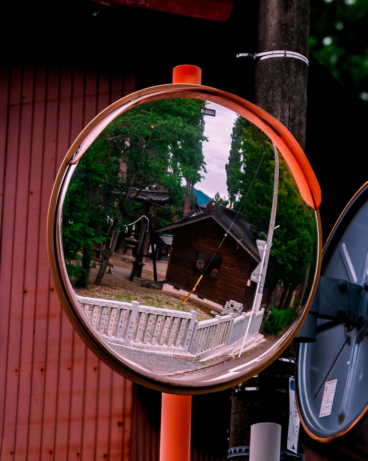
<question>I'm about to grab the convex traffic mirror seen at 186,238. How wide is it? Reply in plain English.</question>
<answer>For the convex traffic mirror seen at 186,238, the width is 0.77 meters.</answer>
<question>Whats the length of the orange pole cap seen at 187,74
Reply in plain English.</question>
<answer>The real-world length of the orange pole cap seen at 187,74 comes to approximately 0.08 meters.</answer>
<question>Depth reading at the convex traffic mirror seen at 186,238? Reply in plain English.</question>
<answer>The convex traffic mirror seen at 186,238 appears at a camera distance of 1.21 meters.</answer>
